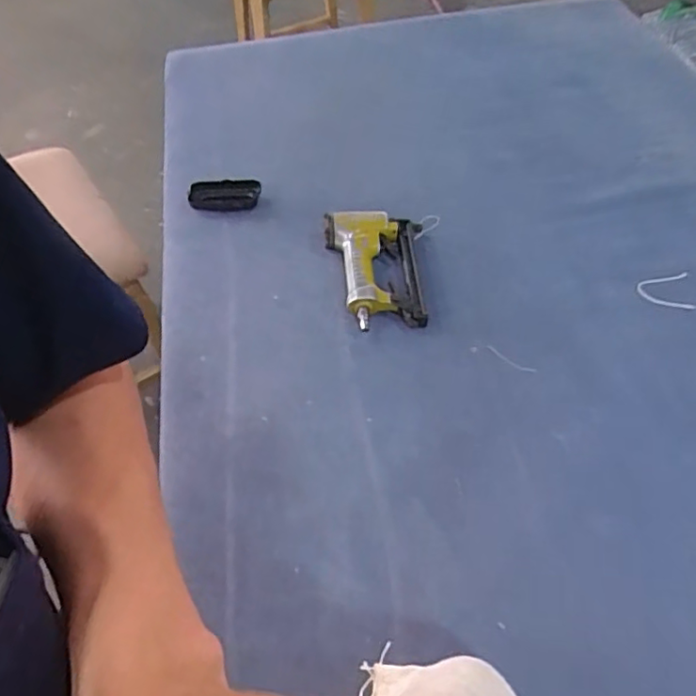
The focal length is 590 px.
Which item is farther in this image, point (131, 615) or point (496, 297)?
point (496, 297)

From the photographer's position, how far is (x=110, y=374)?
338 millimetres

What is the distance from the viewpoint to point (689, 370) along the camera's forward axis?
0.730m

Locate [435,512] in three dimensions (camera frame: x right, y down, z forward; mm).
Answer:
(90, 169, 610)

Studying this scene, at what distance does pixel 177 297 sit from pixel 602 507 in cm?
59.9

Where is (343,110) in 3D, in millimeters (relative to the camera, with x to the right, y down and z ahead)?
(-9, -497, 1219)

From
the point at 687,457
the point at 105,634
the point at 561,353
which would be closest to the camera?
the point at 105,634

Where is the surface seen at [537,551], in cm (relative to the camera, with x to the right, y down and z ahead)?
(18.8, 20.2, 58.9)

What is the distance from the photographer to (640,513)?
61.6cm

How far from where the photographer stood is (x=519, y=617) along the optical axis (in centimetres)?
55.2

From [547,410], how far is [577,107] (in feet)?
2.462

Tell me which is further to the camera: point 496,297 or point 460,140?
point 460,140

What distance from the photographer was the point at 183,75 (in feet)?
4.168

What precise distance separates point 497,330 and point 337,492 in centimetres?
30.2

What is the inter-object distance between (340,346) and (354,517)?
233mm

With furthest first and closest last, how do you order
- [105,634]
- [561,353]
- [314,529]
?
[561,353] > [314,529] > [105,634]

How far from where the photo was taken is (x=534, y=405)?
2.280 ft

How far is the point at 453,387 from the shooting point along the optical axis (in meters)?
0.704

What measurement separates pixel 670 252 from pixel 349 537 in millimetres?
632

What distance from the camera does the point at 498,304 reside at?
30.94 inches

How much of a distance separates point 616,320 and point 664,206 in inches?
11.26

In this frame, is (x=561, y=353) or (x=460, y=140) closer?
(x=561, y=353)

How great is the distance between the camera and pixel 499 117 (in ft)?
3.595
